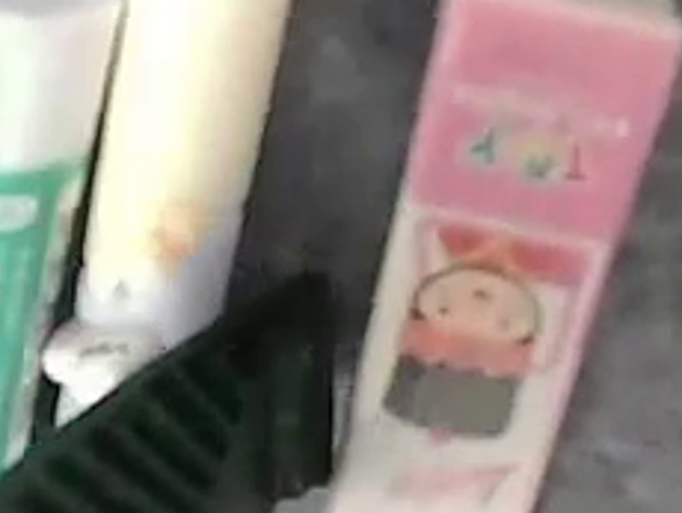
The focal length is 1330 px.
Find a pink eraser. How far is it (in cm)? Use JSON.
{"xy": [558, 51], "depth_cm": 9.5}
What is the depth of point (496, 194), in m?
0.100
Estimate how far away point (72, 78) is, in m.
0.098
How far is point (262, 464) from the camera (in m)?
0.112
